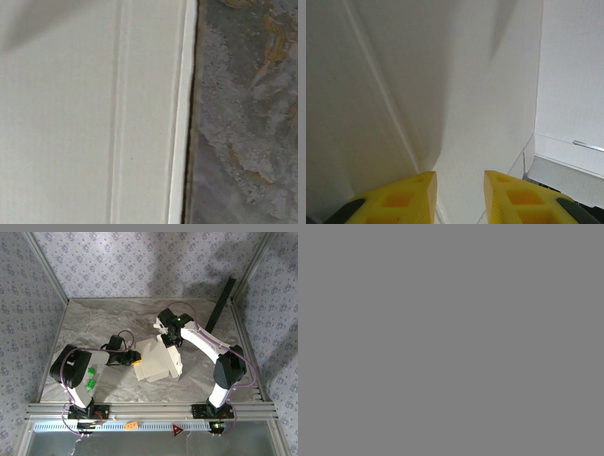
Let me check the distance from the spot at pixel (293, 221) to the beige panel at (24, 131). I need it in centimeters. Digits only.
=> 18.5
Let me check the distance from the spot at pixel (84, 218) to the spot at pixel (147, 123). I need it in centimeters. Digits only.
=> 7.4
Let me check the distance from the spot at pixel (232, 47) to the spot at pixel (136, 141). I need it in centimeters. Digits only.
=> 8.3
